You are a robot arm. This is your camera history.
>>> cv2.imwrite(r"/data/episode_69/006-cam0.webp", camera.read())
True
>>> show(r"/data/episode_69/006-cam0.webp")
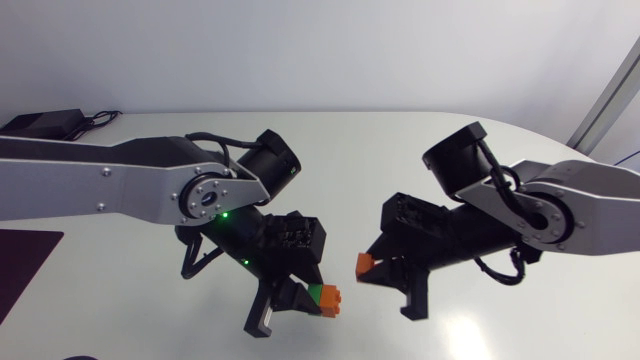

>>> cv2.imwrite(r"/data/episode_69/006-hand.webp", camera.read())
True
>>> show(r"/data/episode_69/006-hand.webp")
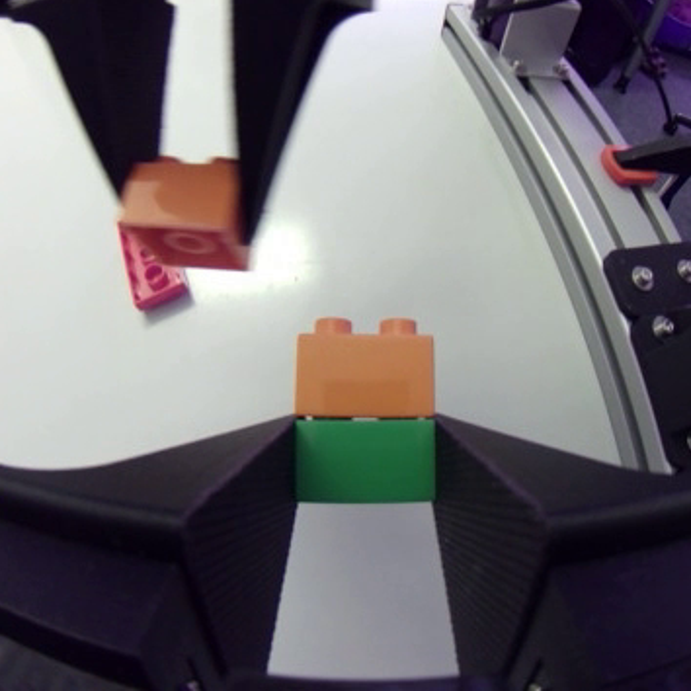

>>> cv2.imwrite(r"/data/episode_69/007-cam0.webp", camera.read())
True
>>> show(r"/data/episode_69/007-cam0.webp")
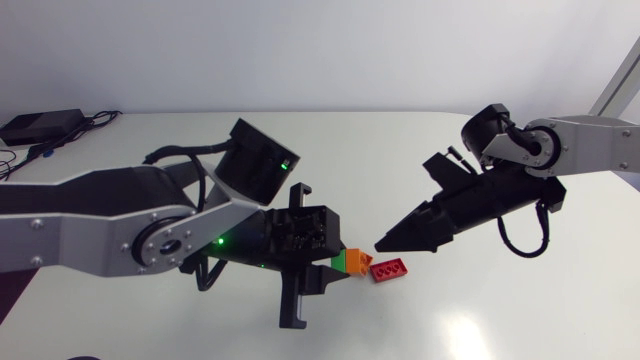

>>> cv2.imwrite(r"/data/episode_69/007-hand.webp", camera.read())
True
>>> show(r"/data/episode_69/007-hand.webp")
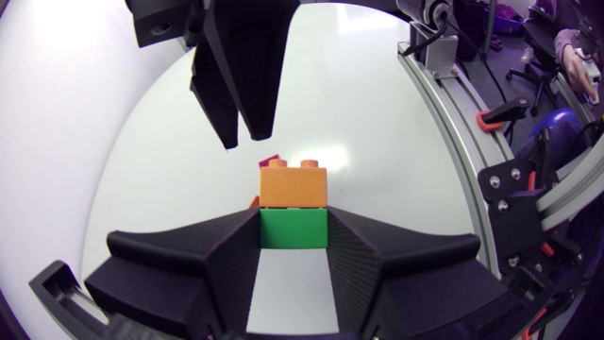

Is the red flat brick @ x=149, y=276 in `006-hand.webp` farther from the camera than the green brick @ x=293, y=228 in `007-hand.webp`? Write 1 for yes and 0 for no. 1
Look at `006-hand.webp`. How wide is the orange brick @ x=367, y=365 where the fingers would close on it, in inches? About 0.8 in
